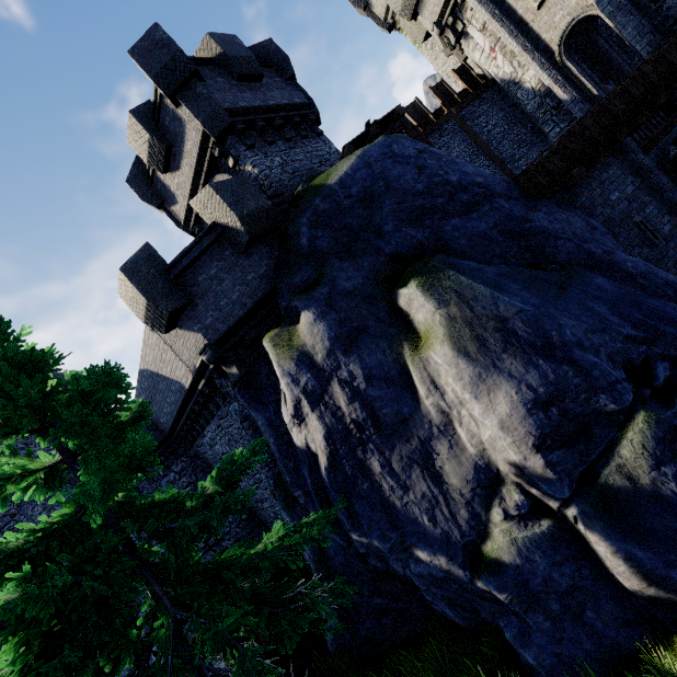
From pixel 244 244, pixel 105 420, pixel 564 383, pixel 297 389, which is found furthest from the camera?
pixel 244 244

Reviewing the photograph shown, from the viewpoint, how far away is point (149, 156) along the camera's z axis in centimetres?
1340

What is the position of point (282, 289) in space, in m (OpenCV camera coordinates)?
(-1.54, -1.33, 9.61)

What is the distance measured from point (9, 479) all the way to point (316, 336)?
18.5 ft

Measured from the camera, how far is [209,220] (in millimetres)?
10196

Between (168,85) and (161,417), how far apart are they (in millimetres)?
13609

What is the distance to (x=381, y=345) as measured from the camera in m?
7.39

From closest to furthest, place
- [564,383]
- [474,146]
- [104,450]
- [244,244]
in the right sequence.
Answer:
[104,450], [564,383], [244,244], [474,146]

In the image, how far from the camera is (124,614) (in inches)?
171

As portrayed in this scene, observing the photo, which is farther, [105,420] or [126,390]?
[126,390]

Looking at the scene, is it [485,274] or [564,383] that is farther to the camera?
[485,274]

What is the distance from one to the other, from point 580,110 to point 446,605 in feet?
62.0

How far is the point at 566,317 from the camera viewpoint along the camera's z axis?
19.1 feet

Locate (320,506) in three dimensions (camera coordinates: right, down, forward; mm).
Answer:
(-386, 3621, 7566)

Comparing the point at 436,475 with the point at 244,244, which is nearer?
the point at 436,475

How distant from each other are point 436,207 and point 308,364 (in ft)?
16.7

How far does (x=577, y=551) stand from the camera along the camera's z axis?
17.3 ft

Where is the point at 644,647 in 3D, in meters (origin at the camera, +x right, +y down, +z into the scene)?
(4.19, 4.23, 4.80)

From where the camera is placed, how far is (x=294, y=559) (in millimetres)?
5994

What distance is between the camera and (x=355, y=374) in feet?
24.3

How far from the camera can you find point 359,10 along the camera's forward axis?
24.1 metres

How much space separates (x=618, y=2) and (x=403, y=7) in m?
9.62

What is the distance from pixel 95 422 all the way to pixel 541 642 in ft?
25.2
